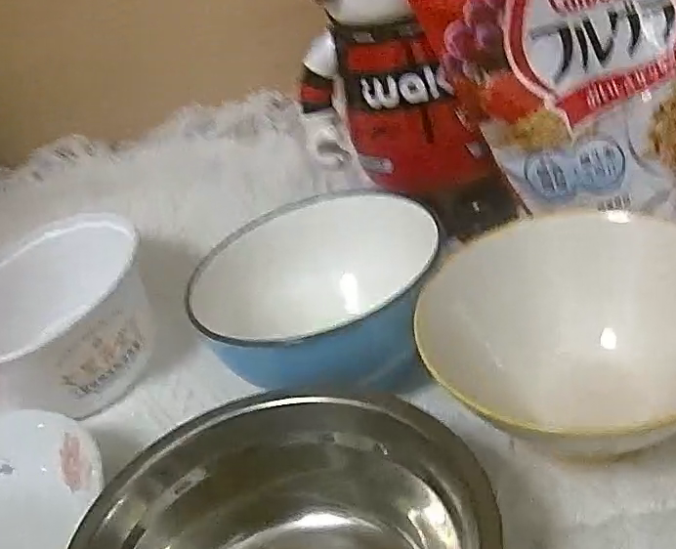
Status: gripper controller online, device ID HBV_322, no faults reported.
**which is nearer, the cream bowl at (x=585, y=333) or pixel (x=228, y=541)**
pixel (x=228, y=541)

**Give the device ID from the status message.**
HBV_322

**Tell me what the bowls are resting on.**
The bowls are resting on a white cloth.

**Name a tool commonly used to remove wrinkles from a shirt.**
A clothes iron

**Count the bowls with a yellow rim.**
There is one bowl with a yellow rim.

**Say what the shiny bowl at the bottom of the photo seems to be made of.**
It seems to be made of metal, probably stainless steel.

